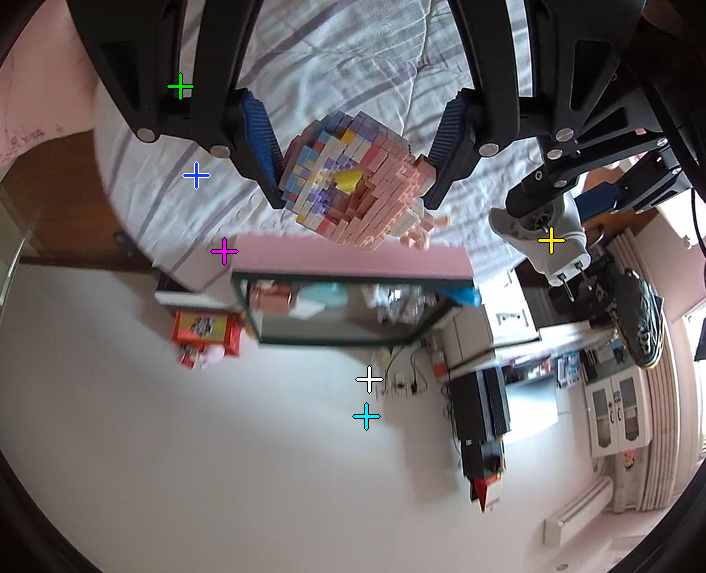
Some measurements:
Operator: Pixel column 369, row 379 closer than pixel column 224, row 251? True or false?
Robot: False
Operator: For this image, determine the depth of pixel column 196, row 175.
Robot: 203 millimetres
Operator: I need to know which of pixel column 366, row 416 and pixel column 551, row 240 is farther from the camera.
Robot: Pixel column 366, row 416
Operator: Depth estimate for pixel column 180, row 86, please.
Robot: 126 millimetres
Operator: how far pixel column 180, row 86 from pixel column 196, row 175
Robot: 90 millimetres
